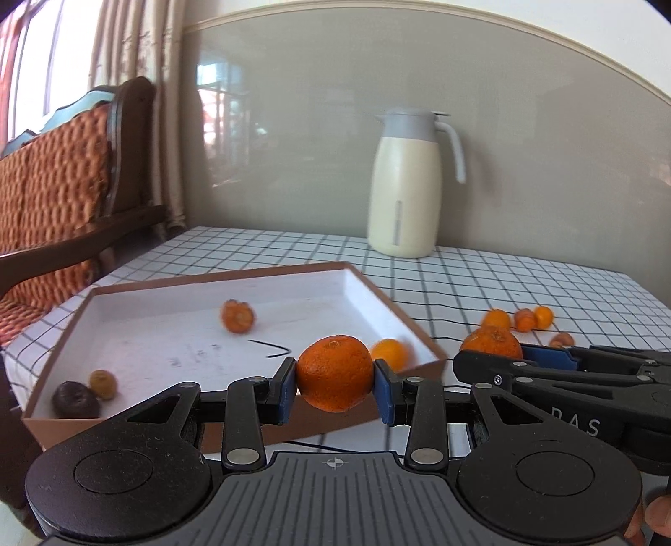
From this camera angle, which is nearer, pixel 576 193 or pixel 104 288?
pixel 104 288

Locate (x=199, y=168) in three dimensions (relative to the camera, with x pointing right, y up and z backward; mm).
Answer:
(-347, 311, -705)

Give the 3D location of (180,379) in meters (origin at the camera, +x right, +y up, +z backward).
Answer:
(-0.140, -0.080, -0.252)

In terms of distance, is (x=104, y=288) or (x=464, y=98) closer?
(x=104, y=288)

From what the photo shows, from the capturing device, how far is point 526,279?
50.6cm

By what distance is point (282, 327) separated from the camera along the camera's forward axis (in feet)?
1.114

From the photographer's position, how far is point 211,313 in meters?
0.355

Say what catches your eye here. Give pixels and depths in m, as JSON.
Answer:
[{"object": "jug", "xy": [405, 185], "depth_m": 0.514}, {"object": "glossy wall", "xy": [315, 126], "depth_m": 0.627}]

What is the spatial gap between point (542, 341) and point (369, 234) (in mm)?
374

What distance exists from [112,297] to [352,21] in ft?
2.326

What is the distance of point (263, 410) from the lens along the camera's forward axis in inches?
3.85

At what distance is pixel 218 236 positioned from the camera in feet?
2.123

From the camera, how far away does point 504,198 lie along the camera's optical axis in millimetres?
612

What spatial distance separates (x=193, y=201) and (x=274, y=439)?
71.9 centimetres

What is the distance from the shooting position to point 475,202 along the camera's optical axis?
629 mm

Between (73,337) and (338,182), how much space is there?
59.0cm

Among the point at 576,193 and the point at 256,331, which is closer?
the point at 256,331

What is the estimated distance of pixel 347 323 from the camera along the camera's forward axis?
1.170ft
